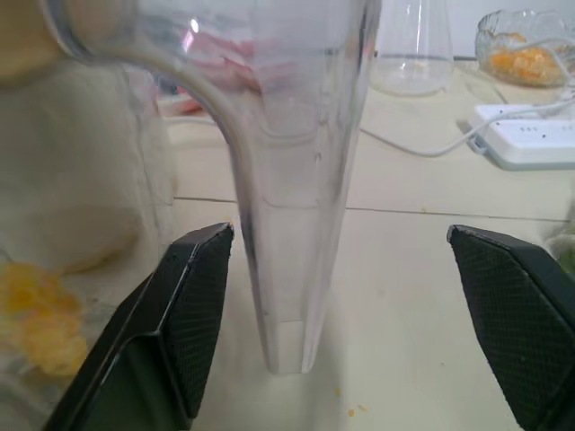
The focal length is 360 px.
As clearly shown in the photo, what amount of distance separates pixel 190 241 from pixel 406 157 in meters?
0.290

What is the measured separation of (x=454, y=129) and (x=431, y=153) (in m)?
0.067

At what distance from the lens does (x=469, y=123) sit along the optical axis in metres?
0.381

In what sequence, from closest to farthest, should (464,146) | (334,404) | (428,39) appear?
(334,404)
(464,146)
(428,39)

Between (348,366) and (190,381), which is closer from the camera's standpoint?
(190,381)

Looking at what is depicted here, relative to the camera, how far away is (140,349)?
0.190 feet

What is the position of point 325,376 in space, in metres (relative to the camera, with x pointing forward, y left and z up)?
(0.174, -0.020, -0.079)

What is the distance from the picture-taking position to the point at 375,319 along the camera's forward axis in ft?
0.647

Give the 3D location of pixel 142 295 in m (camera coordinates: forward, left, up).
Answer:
(0.064, 0.026, -0.015)

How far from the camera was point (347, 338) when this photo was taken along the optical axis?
0.189 meters

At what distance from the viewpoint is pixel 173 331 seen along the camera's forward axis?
2.41 inches

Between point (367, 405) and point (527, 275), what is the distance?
4.83 inches

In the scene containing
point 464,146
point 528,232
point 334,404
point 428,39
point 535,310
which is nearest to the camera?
point 535,310

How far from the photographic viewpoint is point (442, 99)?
0.434 meters

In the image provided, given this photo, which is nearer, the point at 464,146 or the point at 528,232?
the point at 528,232

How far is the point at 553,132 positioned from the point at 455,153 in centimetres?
9.3

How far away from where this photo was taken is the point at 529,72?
47.0 cm

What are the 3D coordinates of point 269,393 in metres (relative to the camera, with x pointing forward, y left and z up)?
(0.168, 0.007, -0.084)

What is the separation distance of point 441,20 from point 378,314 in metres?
0.472

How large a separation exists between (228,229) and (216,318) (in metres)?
0.022

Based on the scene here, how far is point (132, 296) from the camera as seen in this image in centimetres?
6.4

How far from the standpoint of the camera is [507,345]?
7.3 centimetres

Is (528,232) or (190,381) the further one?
(528,232)
